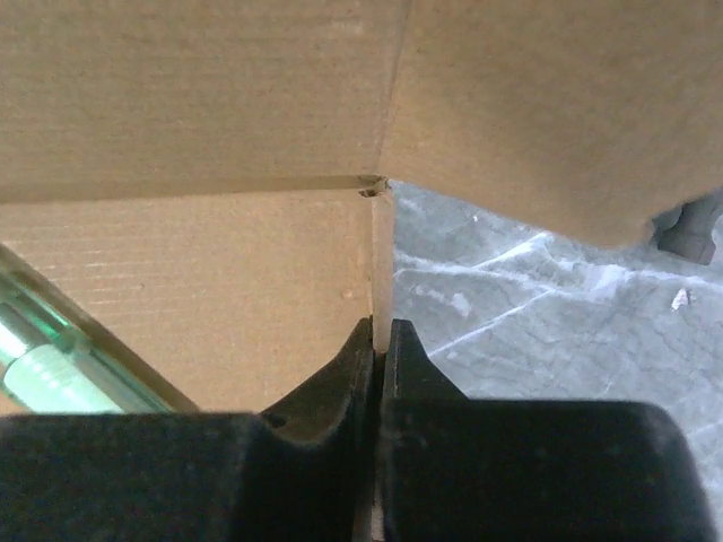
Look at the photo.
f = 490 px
How far does the TCP still need to travel forward to reach the level of the box at column 224, row 200?

0.031 metres

Must the jaws be moved left so they line up with the bottle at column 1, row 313? Write 1 for yes and 0 for no.

1

is the box at column 224, row 200 more right than the gripper fingers
Write 1 for yes and 0 for no.

0

